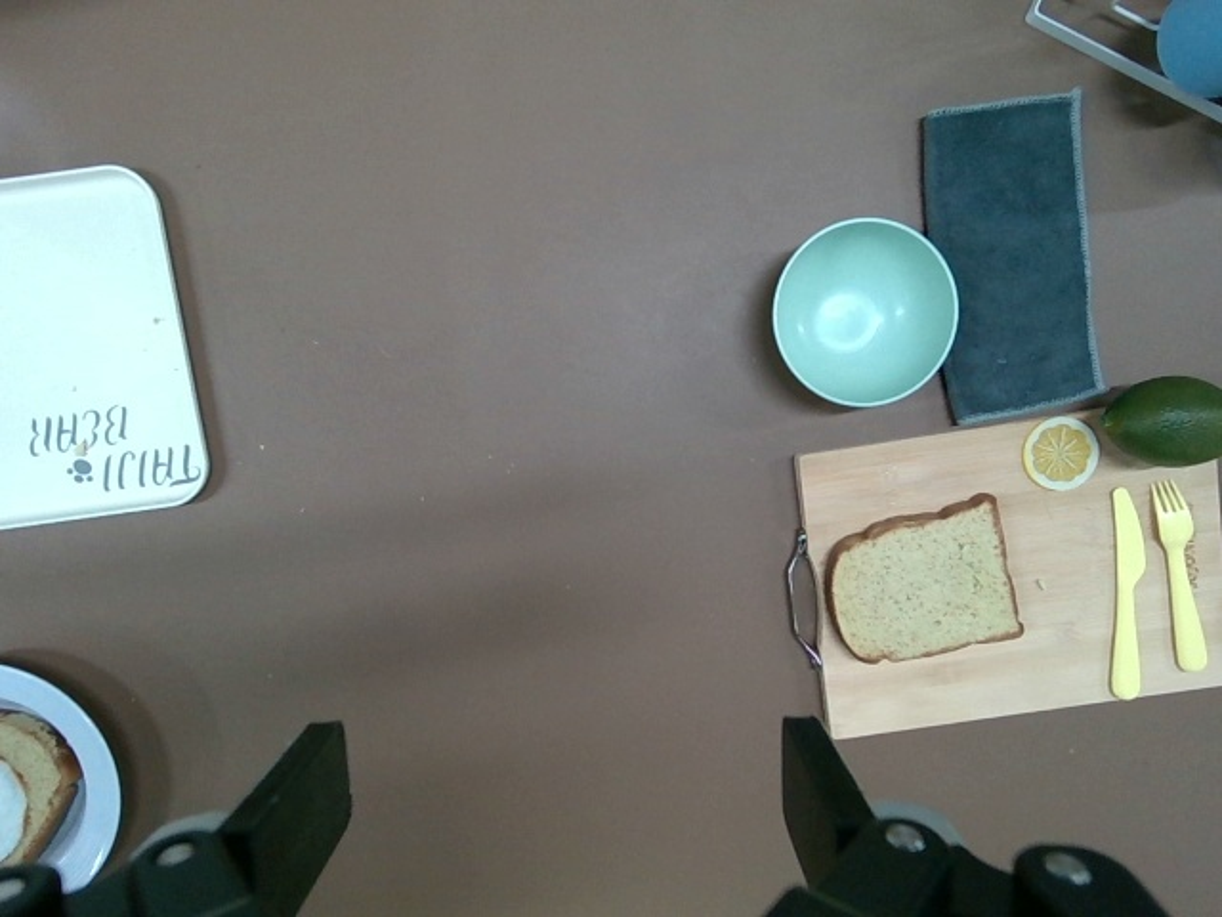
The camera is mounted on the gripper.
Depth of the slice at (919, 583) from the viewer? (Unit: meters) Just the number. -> 0.590
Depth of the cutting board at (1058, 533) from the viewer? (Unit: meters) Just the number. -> 0.585
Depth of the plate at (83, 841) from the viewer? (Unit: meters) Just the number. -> 0.590
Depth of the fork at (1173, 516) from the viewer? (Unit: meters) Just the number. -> 0.579
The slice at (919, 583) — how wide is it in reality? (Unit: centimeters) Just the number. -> 14.5
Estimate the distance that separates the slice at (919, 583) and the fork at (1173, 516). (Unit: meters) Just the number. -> 0.206
